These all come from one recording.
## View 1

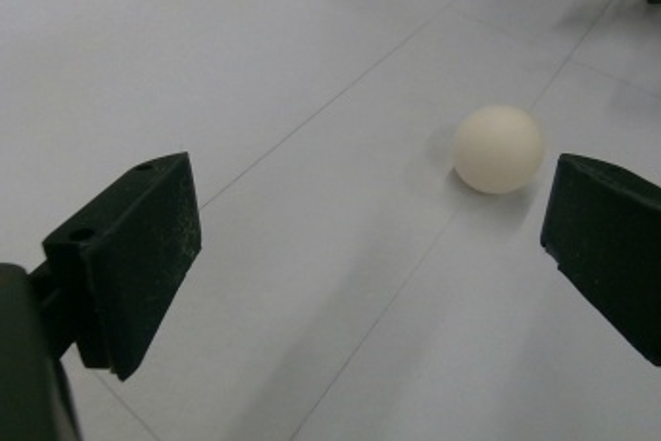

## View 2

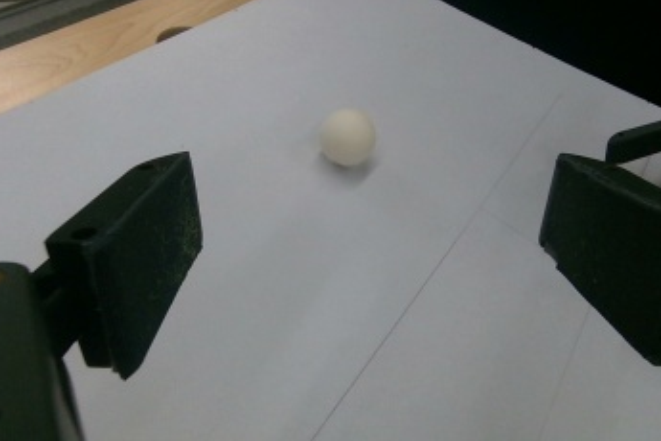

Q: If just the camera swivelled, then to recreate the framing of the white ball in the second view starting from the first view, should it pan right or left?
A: right
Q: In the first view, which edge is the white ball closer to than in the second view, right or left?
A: right
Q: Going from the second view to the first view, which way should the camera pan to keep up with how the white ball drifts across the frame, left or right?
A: right
